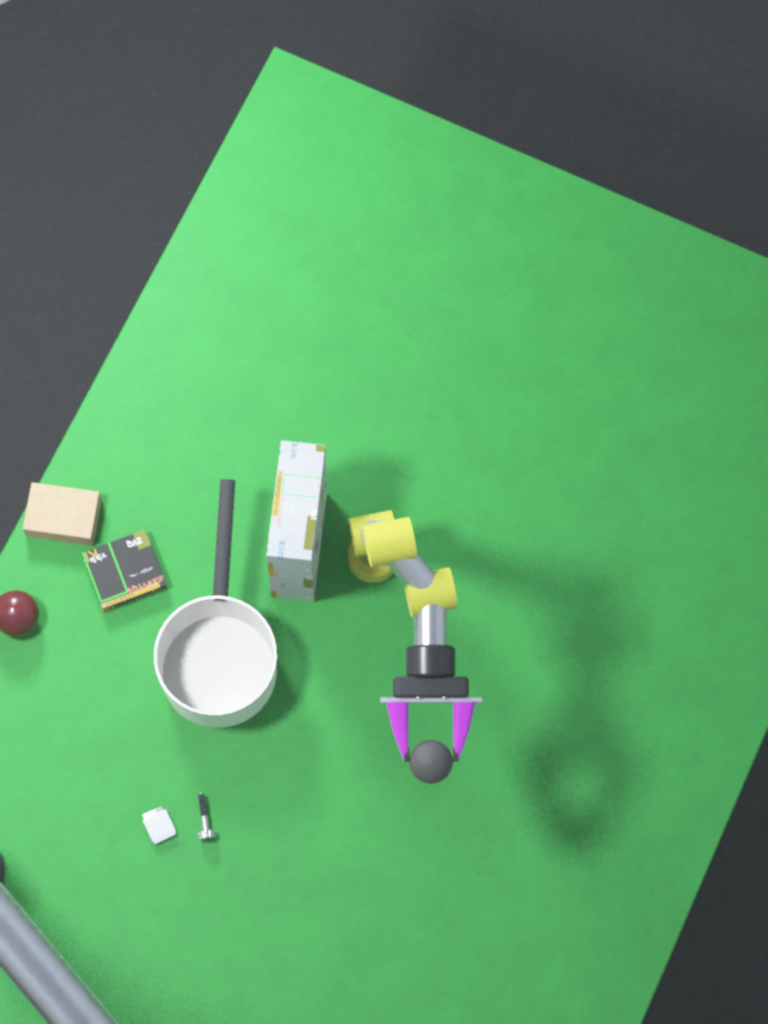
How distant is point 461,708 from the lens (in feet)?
10.137

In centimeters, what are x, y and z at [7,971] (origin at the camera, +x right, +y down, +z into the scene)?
(-41.6, 50.8, 265.8)

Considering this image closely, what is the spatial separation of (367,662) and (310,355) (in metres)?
0.478

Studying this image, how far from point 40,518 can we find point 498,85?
1522mm

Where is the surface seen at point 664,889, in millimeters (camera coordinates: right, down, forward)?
(391, 526, 3349)

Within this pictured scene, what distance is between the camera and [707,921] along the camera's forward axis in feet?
13.332

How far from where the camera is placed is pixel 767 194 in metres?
4.471

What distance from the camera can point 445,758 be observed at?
308.0cm

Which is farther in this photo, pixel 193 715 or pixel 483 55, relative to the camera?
pixel 483 55

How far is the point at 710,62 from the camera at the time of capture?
14.932ft

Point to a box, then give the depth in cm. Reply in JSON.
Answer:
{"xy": [297, 521], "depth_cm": 327.9}

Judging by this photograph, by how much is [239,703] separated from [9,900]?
2.638ft

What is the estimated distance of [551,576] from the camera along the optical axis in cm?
348.3

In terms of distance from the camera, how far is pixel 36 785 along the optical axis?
3.380 m

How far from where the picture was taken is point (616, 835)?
11.058 ft

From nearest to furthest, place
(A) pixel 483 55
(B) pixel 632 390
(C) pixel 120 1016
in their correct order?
(C) pixel 120 1016
(B) pixel 632 390
(A) pixel 483 55

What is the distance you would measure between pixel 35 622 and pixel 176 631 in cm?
20.0

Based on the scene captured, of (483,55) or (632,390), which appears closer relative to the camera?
(632,390)
